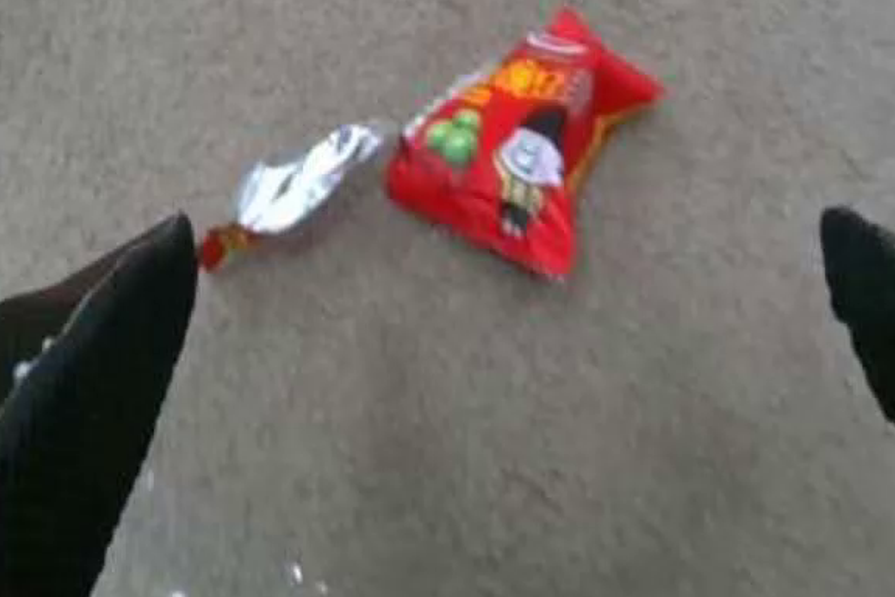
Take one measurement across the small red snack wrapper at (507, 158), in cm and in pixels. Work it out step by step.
Actual size ~ 6.0 cm
Opposite edges: (468, 236), (581, 17)
Size in the image = sqrt((581 - 468)**2 + (236 - 17)**2) = 246 px
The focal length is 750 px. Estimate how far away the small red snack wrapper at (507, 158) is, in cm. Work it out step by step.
Depth = focal length * actual size / size in the image = 750 * 6.0 / 246 = 18.3 cm
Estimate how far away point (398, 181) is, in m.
0.186
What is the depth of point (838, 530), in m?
0.165
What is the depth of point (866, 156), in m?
0.202
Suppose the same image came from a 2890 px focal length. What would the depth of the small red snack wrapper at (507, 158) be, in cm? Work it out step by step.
Depth = focal length * actual size / size in the image = 2890 * 6.0 / 246 = 70.5 cm
